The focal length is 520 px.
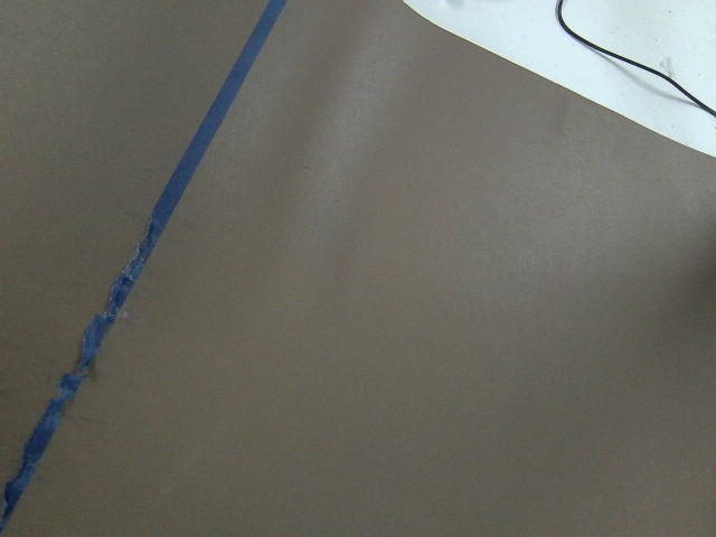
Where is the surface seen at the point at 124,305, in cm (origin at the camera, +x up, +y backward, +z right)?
(-1.8, -27.4, -12.3)

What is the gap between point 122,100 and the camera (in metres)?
0.301

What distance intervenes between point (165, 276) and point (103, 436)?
0.085 m

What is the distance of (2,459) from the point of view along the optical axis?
24.8 centimetres

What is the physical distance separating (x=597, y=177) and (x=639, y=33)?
275mm

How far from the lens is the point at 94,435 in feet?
0.843

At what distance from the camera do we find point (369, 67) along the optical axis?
1.098 ft

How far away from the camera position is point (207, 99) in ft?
1.018

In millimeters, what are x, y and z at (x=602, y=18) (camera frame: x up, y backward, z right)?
(251, -514, 242)

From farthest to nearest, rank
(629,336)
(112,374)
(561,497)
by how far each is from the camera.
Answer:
(629,336)
(561,497)
(112,374)

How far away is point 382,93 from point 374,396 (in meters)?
0.188

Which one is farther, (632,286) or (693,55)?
(693,55)

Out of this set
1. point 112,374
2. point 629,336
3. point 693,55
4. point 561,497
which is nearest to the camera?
point 112,374

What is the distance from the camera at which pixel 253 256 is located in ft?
0.959

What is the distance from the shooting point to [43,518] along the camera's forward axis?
0.803 ft

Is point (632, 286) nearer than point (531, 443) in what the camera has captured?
No

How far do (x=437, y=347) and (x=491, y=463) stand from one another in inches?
2.75

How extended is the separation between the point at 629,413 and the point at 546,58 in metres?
0.337

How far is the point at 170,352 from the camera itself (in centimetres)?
27.3

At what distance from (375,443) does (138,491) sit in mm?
121

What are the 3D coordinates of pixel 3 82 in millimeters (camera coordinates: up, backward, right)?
(107, -291, -200)

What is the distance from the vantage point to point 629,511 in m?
0.296

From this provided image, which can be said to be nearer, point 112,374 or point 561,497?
point 112,374
